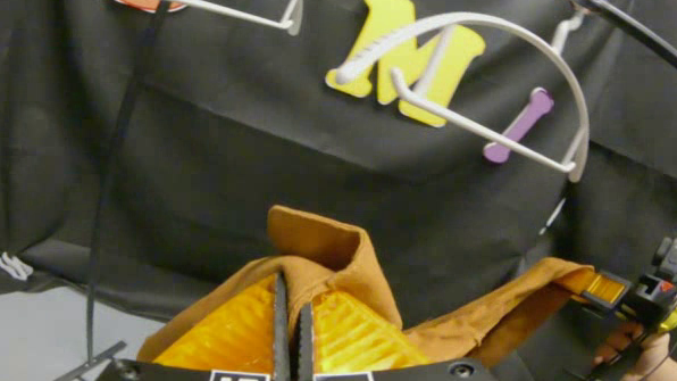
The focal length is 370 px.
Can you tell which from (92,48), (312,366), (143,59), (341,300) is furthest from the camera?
(92,48)

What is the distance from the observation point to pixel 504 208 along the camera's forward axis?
103.6 cm

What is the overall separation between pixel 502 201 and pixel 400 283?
1.396 ft

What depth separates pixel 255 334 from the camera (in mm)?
104

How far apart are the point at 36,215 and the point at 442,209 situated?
1152 mm

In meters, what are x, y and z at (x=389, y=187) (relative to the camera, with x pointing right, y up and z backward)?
(0.129, 0.007, -0.924)

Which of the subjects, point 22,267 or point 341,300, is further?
point 22,267

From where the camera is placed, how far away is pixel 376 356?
9.7cm

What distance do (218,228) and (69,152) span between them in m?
0.454

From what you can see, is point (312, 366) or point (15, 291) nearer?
point (312, 366)

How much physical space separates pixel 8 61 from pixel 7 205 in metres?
0.461

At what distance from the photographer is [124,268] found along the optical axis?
960 mm

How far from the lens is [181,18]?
2.024ft

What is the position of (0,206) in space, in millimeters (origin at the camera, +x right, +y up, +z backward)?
(-915, -120, -684)

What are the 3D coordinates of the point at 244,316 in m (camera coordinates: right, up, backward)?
(-0.030, -0.050, -0.114)

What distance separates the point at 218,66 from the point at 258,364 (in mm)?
732

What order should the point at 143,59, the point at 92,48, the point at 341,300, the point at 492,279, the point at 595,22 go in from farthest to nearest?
1. the point at 492,279
2. the point at 595,22
3. the point at 92,48
4. the point at 143,59
5. the point at 341,300

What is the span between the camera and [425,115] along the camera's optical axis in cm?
83.6

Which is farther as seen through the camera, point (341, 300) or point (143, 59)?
point (143, 59)

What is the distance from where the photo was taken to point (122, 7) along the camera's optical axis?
1.868 feet

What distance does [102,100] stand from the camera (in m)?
0.682

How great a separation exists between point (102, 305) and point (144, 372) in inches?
47.98

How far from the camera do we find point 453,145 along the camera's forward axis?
2.936 feet
